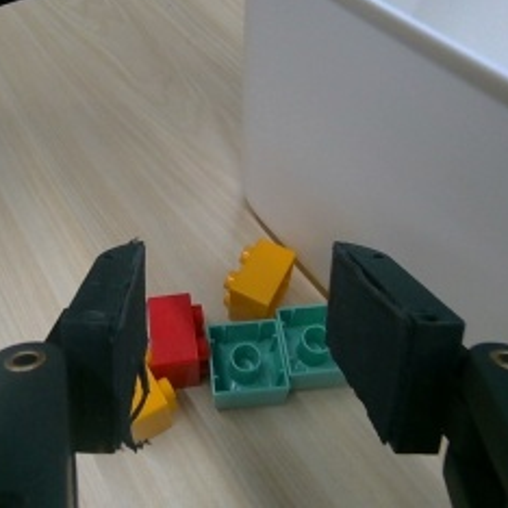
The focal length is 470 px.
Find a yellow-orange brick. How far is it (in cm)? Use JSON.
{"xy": [159, 404], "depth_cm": 18.0}
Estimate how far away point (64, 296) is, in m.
0.24
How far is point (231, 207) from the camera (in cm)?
27.5
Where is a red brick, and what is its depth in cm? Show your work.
Pixel: (176, 335)
Opposite edges: (178, 294), (178, 387)
Span in the image = 387 - 294 = 93 px
Physical span ≈ 4.1 cm
Depth = focal length * physical span / span in the image = 470 * 4.1 / 93 = 20.7 cm
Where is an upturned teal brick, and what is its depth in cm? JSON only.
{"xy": [270, 363], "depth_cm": 20.9}
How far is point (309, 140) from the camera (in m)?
0.18
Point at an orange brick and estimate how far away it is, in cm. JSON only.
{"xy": [261, 276], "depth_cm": 21.0}
